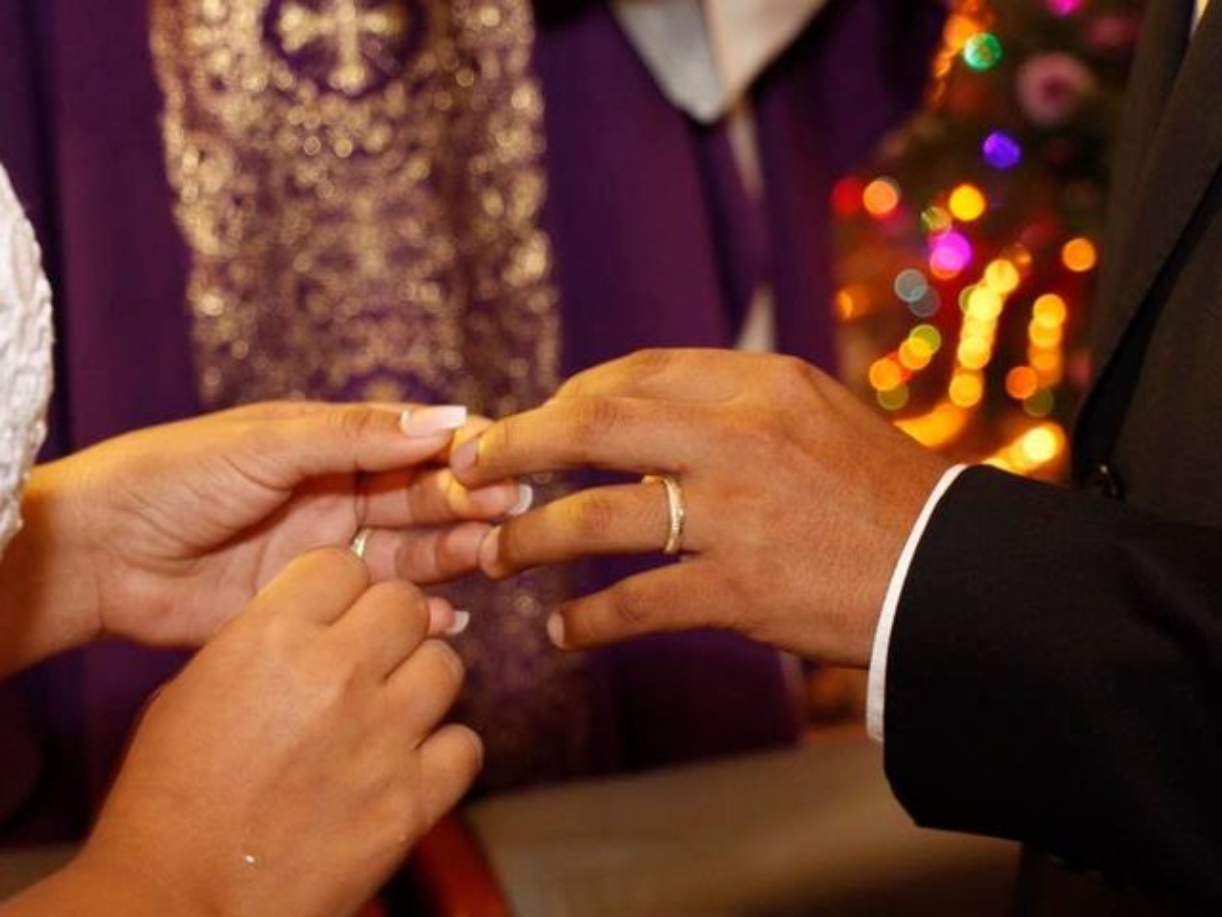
> How far is the gold wedding ring at pixel x=674, y=511 from where the picture was taken?
730 mm.
> What is the longest measurement of the gold wedding ring at pixel x=674, y=511?
22 mm.
